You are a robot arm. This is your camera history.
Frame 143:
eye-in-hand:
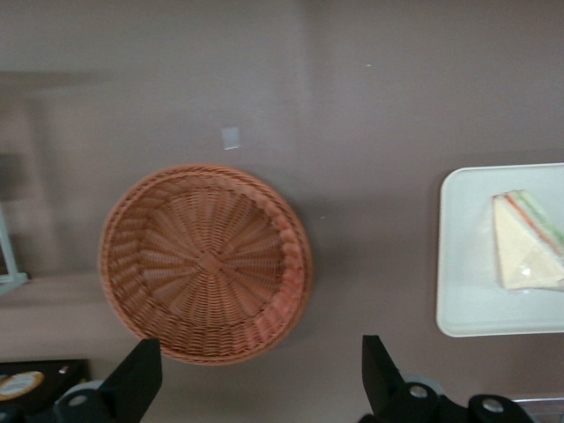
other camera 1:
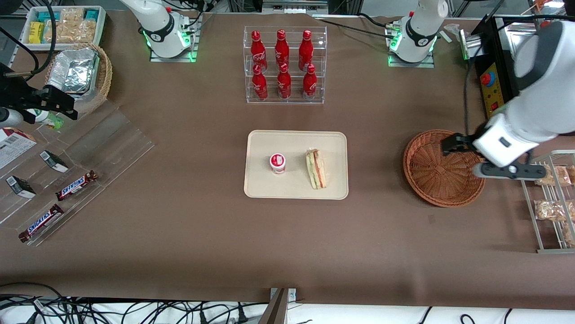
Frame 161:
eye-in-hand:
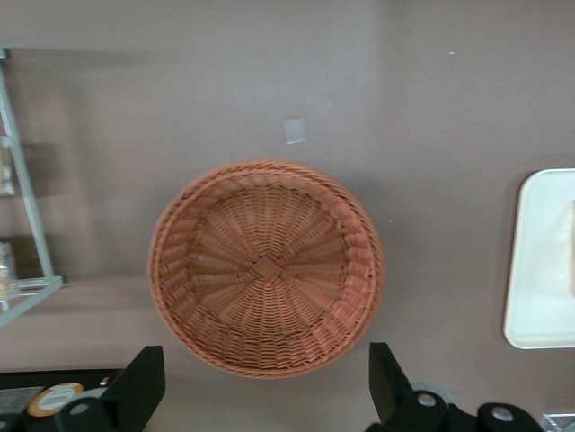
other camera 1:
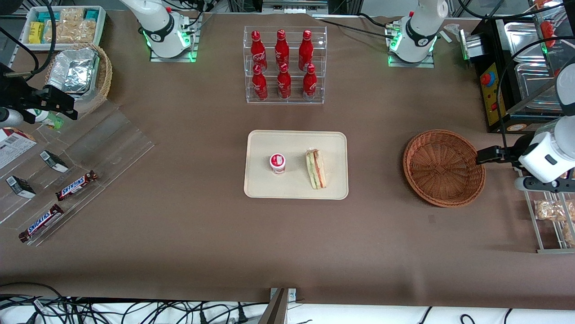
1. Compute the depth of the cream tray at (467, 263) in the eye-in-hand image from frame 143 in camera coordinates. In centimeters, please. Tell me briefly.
52.0 centimeters from the camera.
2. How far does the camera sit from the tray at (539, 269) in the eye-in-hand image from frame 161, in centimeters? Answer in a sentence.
It's roughly 49.4 centimeters from the lens.
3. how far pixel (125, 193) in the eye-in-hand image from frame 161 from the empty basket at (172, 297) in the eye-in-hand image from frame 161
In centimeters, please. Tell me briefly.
Somewhere around 15.5 centimeters.
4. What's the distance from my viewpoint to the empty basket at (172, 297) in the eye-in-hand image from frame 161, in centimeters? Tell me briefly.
Somewhere near 46.1 centimeters.
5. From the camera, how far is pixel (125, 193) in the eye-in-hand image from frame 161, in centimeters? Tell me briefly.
Looks like 47.3 centimeters.
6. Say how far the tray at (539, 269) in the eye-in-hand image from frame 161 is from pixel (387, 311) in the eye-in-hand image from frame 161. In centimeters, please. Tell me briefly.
Around 22.3 centimeters, point to point.
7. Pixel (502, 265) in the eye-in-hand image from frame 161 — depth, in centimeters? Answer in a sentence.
It's 49.6 centimeters away.
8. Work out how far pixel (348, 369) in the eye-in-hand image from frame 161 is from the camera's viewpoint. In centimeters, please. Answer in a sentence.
The camera is 53.6 centimeters from pixel (348, 369) in the eye-in-hand image from frame 161.
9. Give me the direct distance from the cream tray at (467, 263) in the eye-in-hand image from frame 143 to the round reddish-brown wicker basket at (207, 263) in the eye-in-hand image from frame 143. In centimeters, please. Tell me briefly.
39.6 centimeters
